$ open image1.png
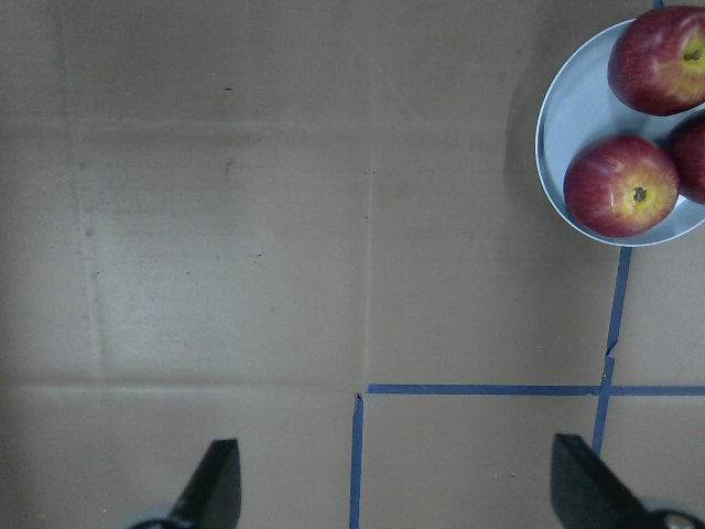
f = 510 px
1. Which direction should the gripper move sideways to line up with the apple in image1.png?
right
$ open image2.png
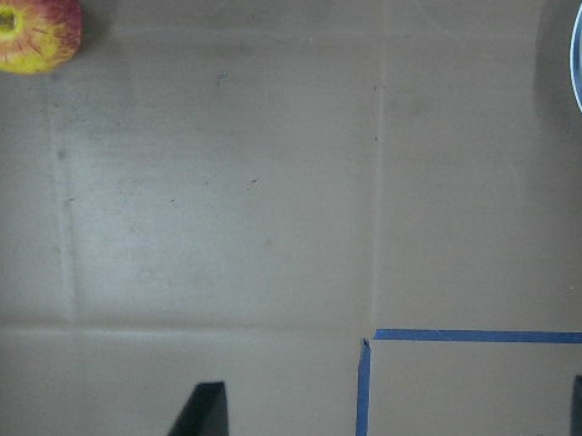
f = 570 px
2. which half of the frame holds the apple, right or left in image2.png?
left
